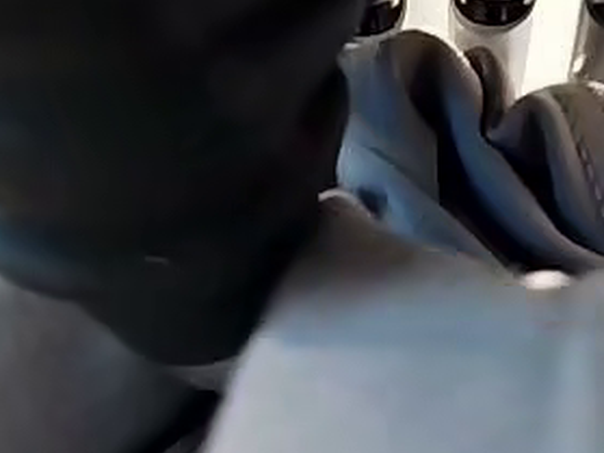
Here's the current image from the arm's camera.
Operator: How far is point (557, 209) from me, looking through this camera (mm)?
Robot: 95 millimetres
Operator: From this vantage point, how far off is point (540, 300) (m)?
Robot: 0.061 metres
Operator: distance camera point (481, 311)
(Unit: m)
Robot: 0.061 metres
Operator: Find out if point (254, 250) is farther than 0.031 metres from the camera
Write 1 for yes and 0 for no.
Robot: 1
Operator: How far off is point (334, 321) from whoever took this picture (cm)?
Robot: 6.7 centimetres
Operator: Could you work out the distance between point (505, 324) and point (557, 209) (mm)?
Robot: 42 millimetres
